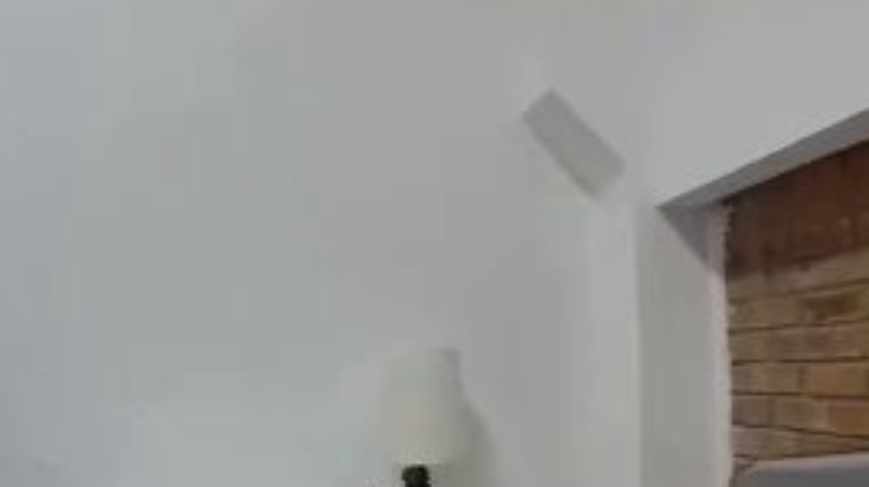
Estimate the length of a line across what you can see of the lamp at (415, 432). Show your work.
Physical span: about 15.0 cm
Endpoints: (376, 430), (470, 437)
Span in the image = sqrt((470 - 376)^2 + (437 - 430)^2) = 94 px
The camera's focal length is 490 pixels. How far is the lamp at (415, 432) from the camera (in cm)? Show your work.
Depth = focal length * physical span / span in the image = 490 * 15.0 / 94 = 78.2 cm
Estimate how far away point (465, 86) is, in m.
1.06
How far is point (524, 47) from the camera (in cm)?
111.6
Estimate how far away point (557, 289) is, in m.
1.05
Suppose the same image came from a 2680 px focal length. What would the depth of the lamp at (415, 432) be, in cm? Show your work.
Depth = focal length * physical span / span in the image = 2680 * 15.0 / 94 = 427.7 cm
